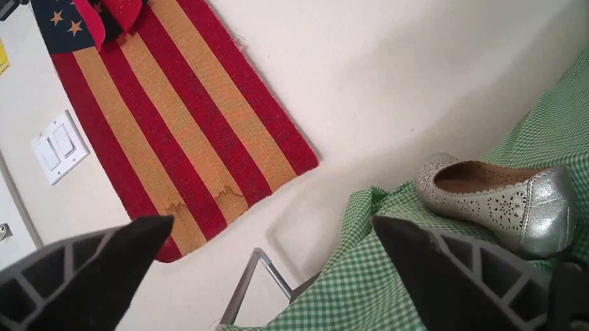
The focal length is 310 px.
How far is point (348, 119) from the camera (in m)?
0.530
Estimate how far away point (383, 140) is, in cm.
51.8
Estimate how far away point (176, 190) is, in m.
0.550
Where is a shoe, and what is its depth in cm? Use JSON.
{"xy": [527, 208], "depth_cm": 20.5}
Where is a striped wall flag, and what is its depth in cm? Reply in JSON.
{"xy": [193, 141], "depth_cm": 55.7}
